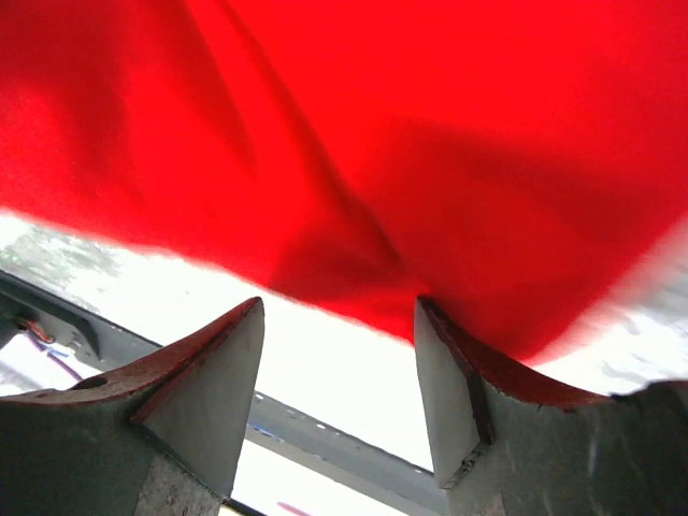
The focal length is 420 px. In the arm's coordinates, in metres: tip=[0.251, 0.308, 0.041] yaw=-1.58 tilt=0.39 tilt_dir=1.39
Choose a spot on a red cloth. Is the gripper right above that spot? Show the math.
Red cloth: pixel (359, 155)
Going straight down, the gripper lands at: (352, 279)
Offset right in the image ~ 0.001 m
Offset up in the image ~ 0.051 m
Image right, in the arm's axes = (cos(yaw), sin(yaw)) = (cos(-1.58), sin(-1.58)) = (-0.009, -1.000)
Image up, in the arm's axes = (-sin(yaw), cos(yaw)) = (1.000, -0.009)
Move = offset right * image right + offset up * image up = 0.001 * (-0.009, -1.000) + 0.051 * (1.000, -0.009) = (0.051, -0.001) m
Target = tip + move = (0.251, 0.308) + (0.051, -0.001) = (0.302, 0.307) m
Distance to move = sqrt(0.051**2 + (-0.001)**2) = 0.051 m
Lined up (within 0.02 m)? 0.051 >= 0.02, so no
